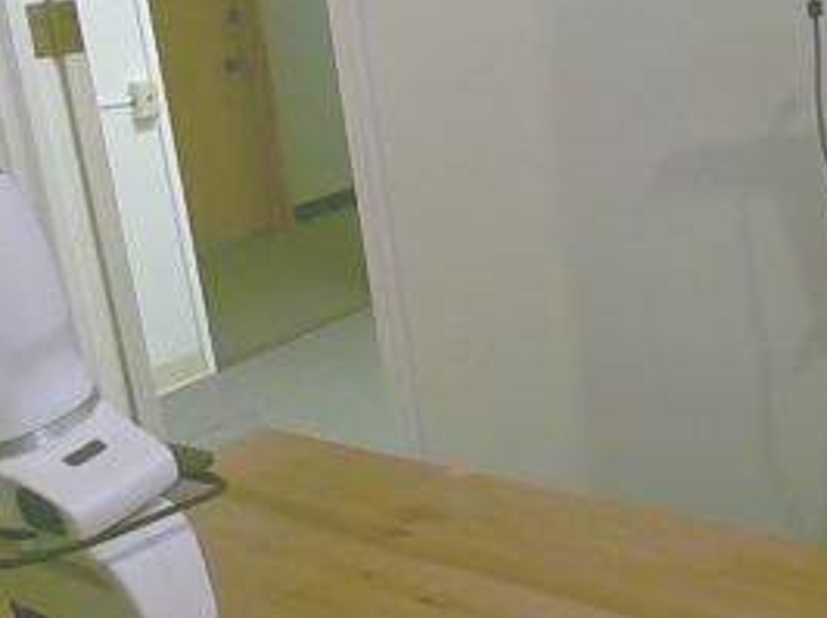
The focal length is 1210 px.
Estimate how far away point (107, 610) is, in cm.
61.6
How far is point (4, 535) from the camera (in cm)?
62.7
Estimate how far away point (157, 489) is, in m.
0.597
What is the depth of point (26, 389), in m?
0.592
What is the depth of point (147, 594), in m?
0.584
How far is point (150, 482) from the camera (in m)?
0.594
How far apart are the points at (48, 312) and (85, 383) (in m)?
0.046
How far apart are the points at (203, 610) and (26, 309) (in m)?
0.174
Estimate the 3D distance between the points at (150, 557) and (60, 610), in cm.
10.0
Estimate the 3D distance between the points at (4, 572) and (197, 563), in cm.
14.5
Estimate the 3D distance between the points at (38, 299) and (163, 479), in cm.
10.7
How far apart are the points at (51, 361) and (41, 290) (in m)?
0.037
